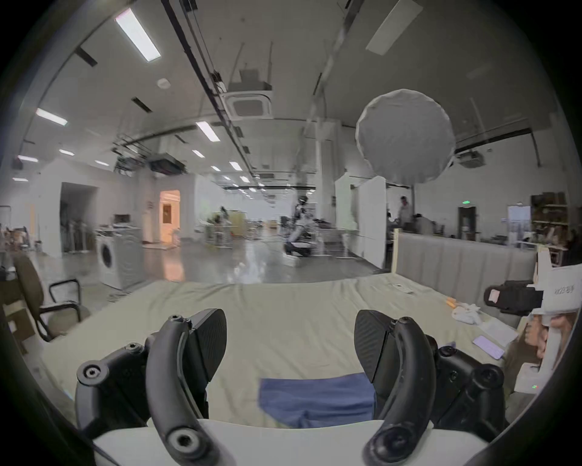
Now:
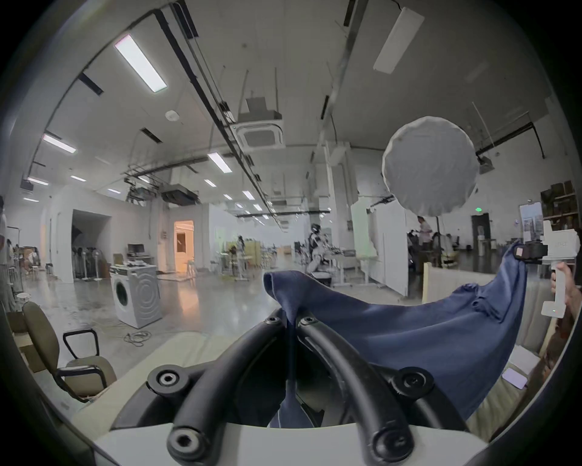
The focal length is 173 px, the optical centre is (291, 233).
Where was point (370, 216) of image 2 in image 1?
[354, 192]
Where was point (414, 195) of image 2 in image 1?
[387, 162]
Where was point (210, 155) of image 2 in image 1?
[198, 123]
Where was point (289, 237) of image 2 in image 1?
[275, 212]
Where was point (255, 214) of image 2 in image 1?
[242, 186]
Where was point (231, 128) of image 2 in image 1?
[221, 97]
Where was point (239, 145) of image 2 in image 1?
[228, 114]
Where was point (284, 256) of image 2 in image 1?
[270, 230]
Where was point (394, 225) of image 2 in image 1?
[374, 199]
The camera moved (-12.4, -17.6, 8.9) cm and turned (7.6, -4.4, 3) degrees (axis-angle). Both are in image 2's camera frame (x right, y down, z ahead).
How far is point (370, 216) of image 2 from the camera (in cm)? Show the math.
In image 1: (354, 192)
Lens distortion: too large to triangulate
Estimated depth ≈ 417.1 cm
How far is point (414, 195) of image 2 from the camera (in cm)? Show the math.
In image 1: (387, 162)
Lens distortion: too large to triangulate
Estimated depth ≈ 116.6 cm
